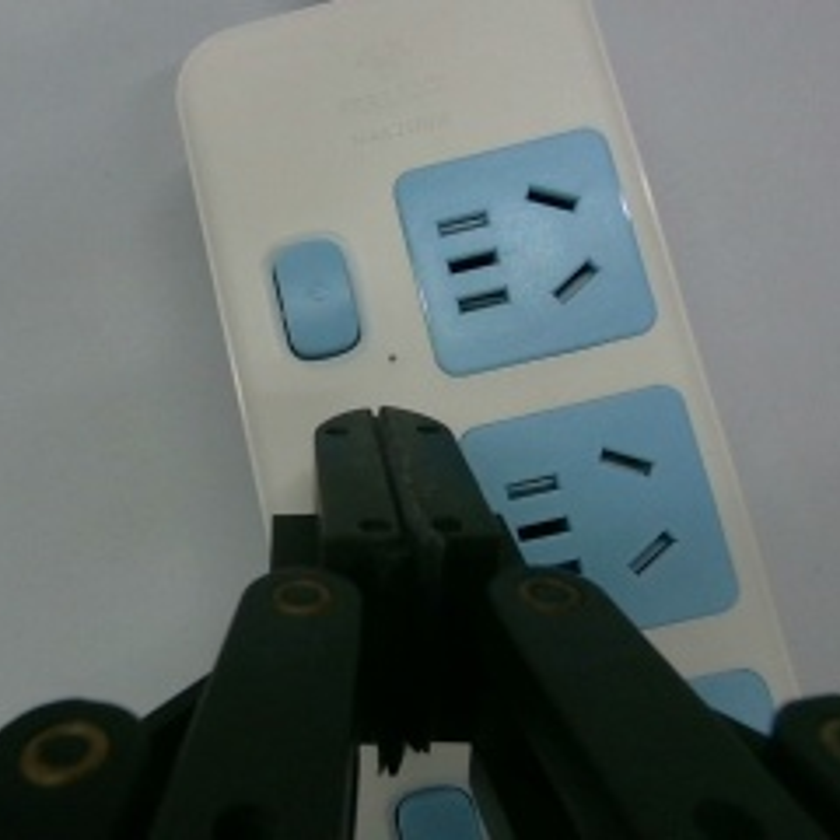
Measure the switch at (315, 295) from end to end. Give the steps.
Real size ≈ 1.9 cm
Edges: (304, 240), (328, 356)
Size in the image = √((328 - 304)² + (356 - 240)²) = 118 px
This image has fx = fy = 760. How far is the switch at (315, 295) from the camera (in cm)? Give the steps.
Depth = focal length · real size / size in the image = 760 · 1.9 / 118 = 12.2 cm
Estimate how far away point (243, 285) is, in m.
0.121
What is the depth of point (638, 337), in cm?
11.4
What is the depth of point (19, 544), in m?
0.148
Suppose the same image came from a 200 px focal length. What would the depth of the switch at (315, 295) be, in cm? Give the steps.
Depth = focal length · real size / size in the image = 200 · 1.9 / 118 = 3.2 cm
